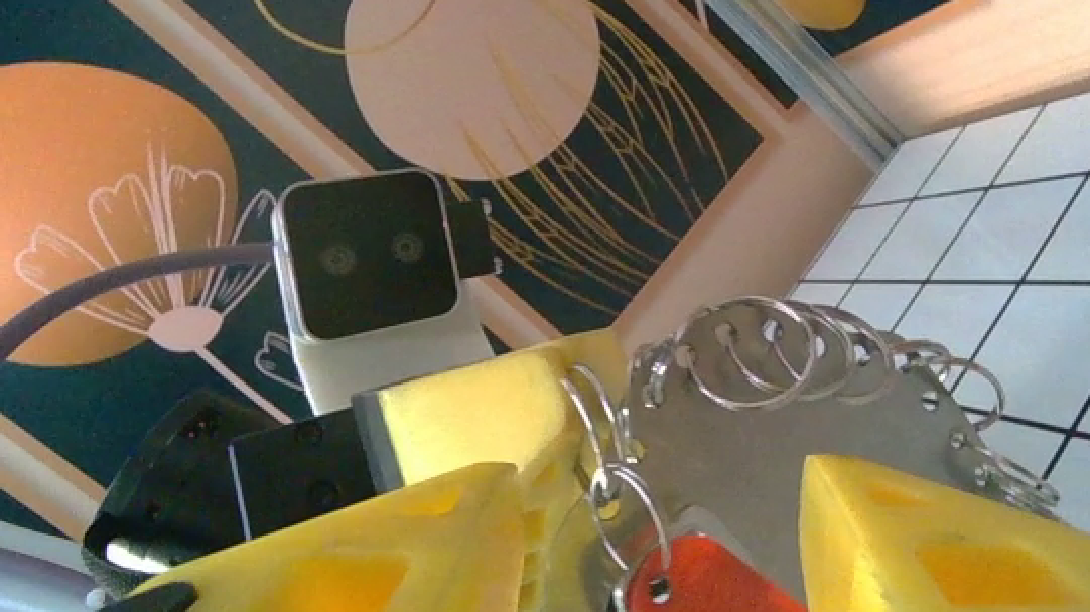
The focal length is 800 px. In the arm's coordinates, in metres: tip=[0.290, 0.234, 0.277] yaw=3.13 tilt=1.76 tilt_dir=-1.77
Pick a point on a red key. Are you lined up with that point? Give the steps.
Red key: pixel (696, 604)
Where the gripper would land if lowered vertically: below the picture
Offset right in the picture ≈ -0.019 m
Offset up in the picture ≈ 0.024 m
Picture right, in the arm's axes = (cos(yaw), sin(yaw)) = (cos(3.13), sin(3.13)) = (-1.000, 0.012)
Picture up, in the arm's axes = (-sin(yaw), cos(yaw)) = (-0.012, -1.000)
Move = offset right × picture right + offset up × picture up = -0.019 × (-1.000, 0.012) + 0.024 × (-0.012, -1.000) = (0.019, -0.024) m
Target = tip + move = (0.290, 0.234) + (0.019, -0.024) = (0.309, 0.210) m
Length of the move = √(0.019² + (-0.024)²) = 0.031 m
Lined up (within 0.02 m)? 0.031 ≥ 0.02, so no
